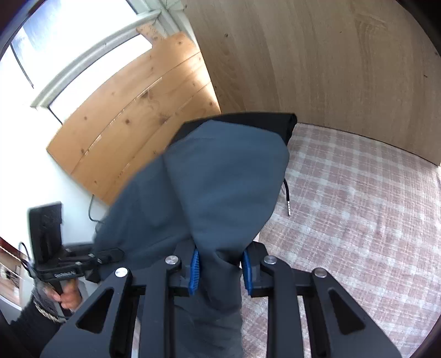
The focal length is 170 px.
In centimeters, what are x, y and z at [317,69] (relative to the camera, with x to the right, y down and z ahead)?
(16.6, -19.9, 20.5)

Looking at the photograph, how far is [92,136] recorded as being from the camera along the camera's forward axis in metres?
0.268

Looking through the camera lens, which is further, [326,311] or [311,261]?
[311,261]

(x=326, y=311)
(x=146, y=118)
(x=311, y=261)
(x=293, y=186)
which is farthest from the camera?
(x=146, y=118)

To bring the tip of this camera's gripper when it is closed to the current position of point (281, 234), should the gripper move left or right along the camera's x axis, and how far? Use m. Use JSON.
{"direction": "right", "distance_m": 0.080}

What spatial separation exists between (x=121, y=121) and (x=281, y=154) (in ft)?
1.146

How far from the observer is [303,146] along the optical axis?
27.3 centimetres

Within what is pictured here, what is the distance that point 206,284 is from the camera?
90mm

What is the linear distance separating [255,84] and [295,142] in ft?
0.513

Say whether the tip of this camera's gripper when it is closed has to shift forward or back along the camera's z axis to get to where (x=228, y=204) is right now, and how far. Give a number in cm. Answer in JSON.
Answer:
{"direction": "back", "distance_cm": 3.6}

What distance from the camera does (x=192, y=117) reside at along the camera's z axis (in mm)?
416

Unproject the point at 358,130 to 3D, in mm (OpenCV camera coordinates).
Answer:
(255, -101, 223)

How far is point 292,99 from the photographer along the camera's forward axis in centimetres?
28.5

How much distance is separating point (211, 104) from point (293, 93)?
244 mm

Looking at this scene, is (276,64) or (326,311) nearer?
(326,311)

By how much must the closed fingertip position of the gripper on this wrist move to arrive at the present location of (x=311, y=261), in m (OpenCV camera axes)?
(0.111, 0.058, 0.043)

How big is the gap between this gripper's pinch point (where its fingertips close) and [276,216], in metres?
0.126

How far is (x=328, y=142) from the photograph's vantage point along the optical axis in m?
0.254

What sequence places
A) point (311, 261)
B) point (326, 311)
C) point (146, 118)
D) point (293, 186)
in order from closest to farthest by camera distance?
point (326, 311), point (311, 261), point (293, 186), point (146, 118)

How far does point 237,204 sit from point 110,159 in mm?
338

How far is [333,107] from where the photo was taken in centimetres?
23.7

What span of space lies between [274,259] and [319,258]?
144 mm

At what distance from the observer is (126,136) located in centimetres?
32.3

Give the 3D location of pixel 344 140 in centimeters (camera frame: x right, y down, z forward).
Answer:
(22.4, -7.9, 23.9)

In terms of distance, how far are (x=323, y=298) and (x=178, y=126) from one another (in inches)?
16.79

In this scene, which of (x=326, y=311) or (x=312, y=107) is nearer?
(x=326, y=311)

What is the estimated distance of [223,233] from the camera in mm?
87
